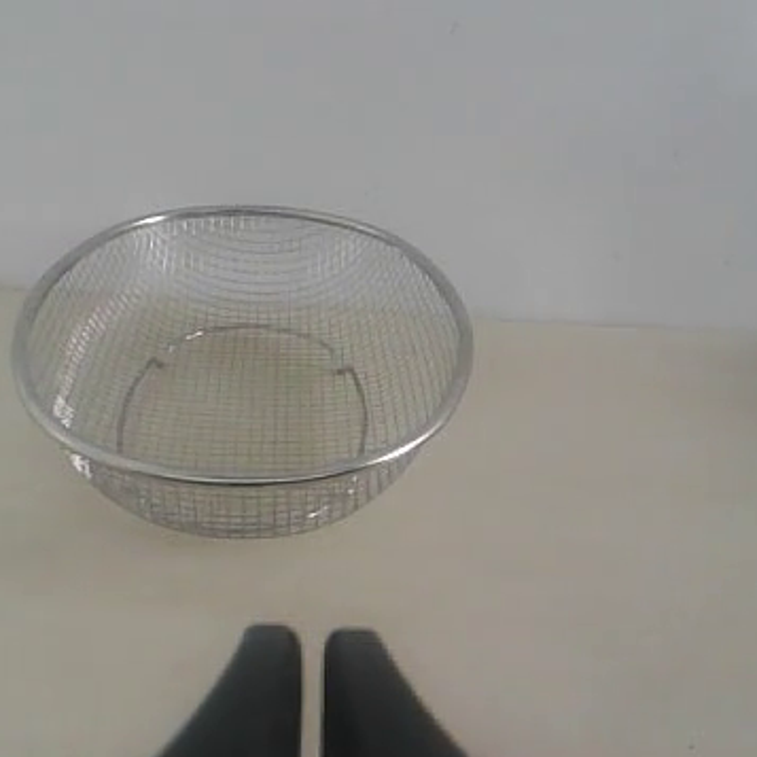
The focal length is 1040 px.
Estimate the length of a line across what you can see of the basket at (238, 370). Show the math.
True span: about 20.0 cm
Edge pixels: (13, 371), (469, 371)
Span in pixels = 469 - 13 = 456 px
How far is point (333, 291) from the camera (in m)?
0.645
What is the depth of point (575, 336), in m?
0.673
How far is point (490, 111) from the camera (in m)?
0.600
